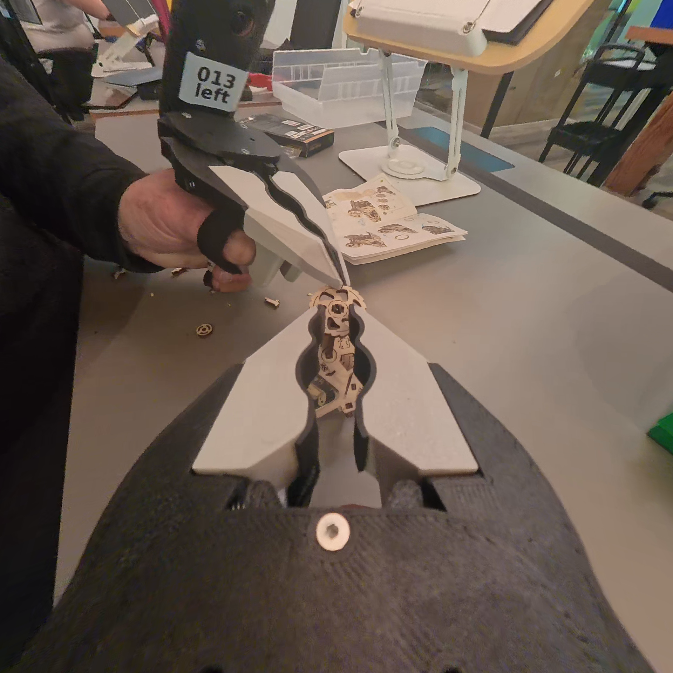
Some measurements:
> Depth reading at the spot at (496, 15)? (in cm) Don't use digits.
Twenty-eight centimetres
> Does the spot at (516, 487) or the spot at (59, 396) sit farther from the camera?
The spot at (59, 396)
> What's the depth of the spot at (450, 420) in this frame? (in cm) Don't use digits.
Seven centimetres
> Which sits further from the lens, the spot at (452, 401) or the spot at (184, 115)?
The spot at (184, 115)
